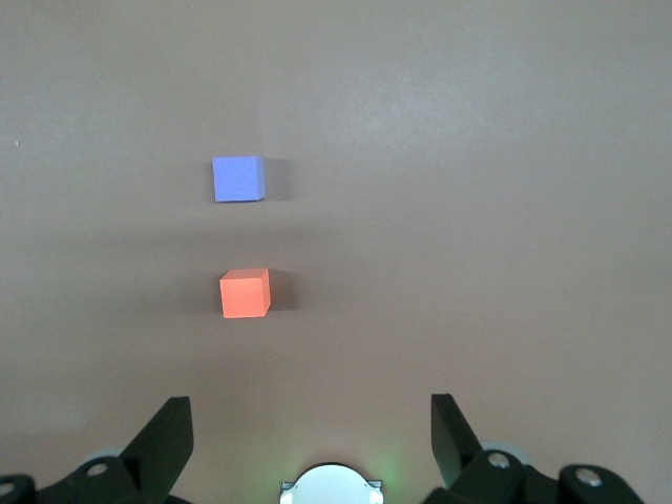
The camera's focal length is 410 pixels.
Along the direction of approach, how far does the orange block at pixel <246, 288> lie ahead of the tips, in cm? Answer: 43.0 cm
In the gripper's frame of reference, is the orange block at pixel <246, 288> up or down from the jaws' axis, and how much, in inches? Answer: Down by 1.6 in
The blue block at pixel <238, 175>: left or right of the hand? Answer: Left
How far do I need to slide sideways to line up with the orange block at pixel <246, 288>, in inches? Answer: Left by 4.7 in
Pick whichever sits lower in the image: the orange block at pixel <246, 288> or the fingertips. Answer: The fingertips
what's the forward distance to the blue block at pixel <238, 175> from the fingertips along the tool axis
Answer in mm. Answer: 412 mm
